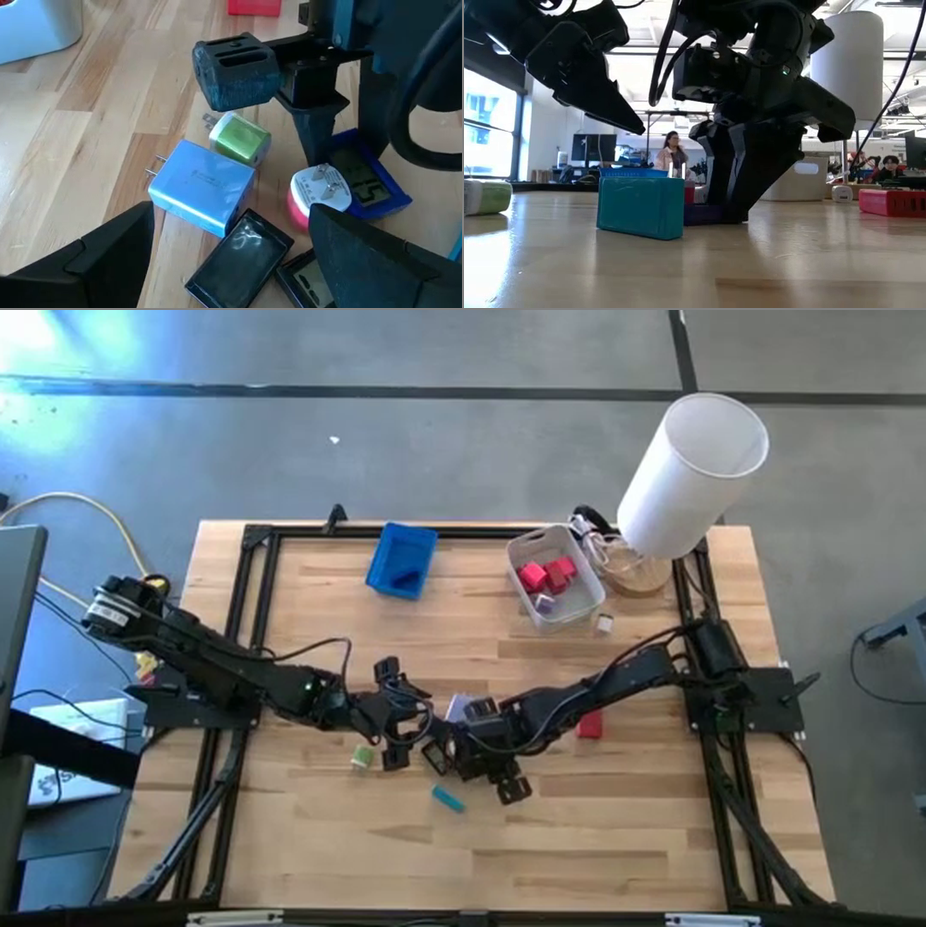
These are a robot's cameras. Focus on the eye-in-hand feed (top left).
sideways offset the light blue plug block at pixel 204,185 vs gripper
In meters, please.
Should be 0.011 m to the left.
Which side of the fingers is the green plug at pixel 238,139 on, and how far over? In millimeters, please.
13 mm to the right.
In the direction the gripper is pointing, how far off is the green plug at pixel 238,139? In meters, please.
That'd be 0.101 m.
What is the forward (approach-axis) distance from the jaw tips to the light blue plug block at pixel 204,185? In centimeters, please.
Roughly 7.6 cm ahead of the tips.
